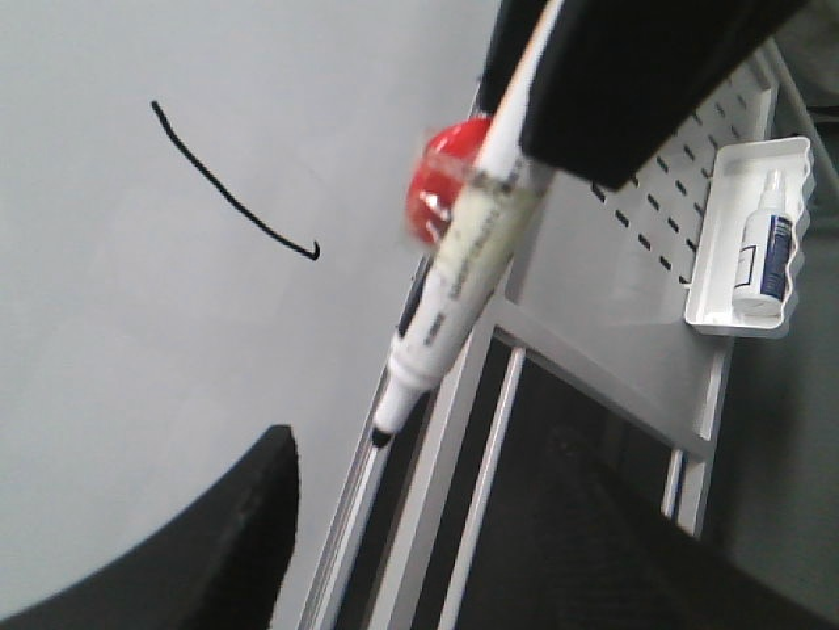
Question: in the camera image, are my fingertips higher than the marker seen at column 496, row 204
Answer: no

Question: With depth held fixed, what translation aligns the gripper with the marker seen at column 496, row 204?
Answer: 0.6in right, 1.8in up

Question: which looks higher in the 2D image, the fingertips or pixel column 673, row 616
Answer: the fingertips

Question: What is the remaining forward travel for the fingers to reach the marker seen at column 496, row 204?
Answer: 0.7in

